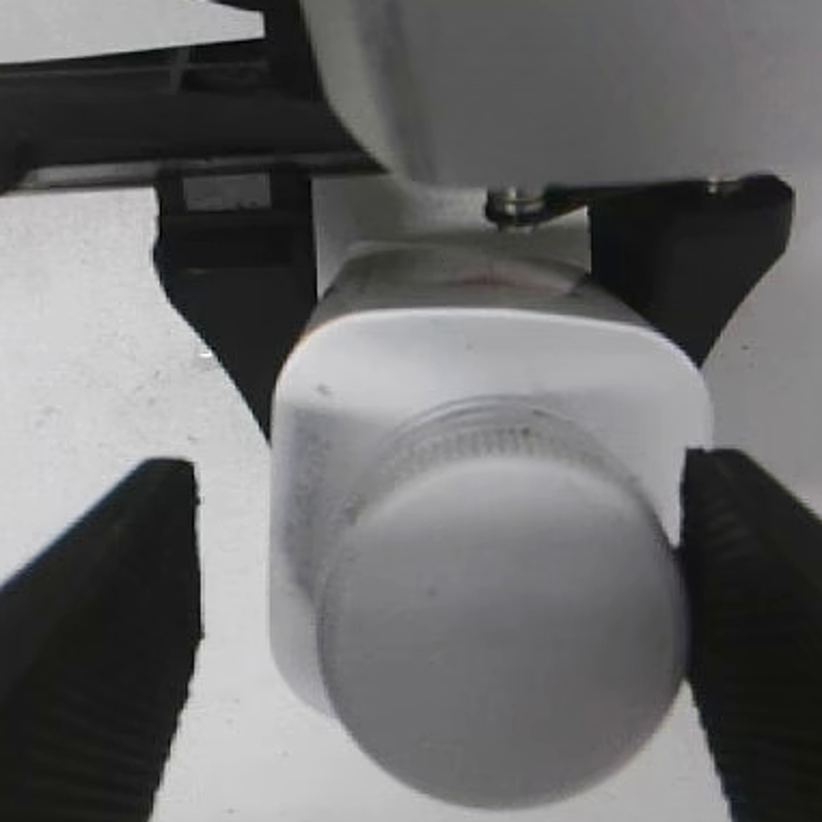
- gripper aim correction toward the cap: right: 5 millimetres, then down: 0 millimetres
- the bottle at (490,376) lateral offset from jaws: right: 6 millimetres
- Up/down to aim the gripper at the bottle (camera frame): up
